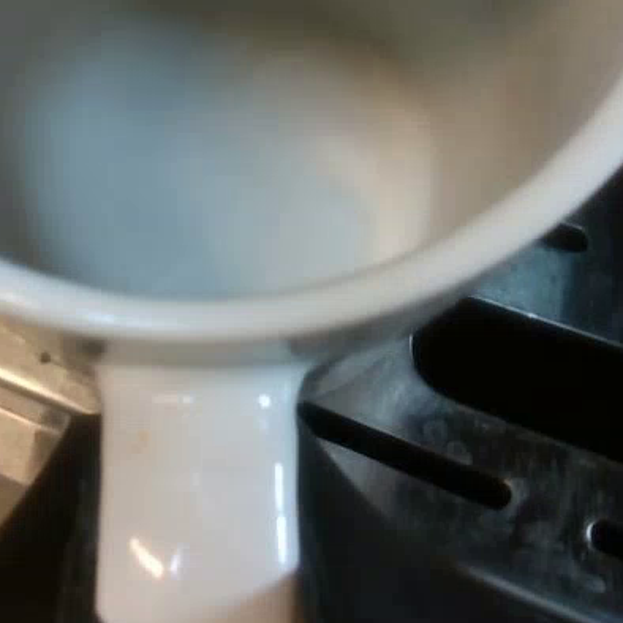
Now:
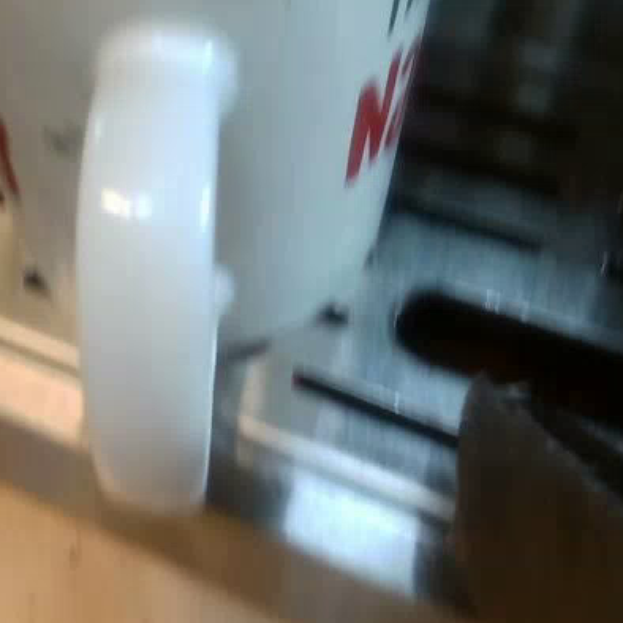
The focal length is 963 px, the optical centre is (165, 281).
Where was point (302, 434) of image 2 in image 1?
hidden
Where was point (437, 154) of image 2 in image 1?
hidden
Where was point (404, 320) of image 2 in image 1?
[421, 337]
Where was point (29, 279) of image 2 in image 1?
out of view
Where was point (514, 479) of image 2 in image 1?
on the gripper
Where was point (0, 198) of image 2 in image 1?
out of view
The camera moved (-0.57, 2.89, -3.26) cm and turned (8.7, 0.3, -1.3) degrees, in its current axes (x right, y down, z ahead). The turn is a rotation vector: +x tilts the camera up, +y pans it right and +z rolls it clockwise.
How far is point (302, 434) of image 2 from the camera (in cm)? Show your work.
Match in image 1: hidden, so can't triangulate
Depth by eye: about 18.8 cm
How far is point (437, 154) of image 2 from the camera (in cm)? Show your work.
Match in image 1: hidden, so can't triangulate
Depth by eye: about 22.4 cm
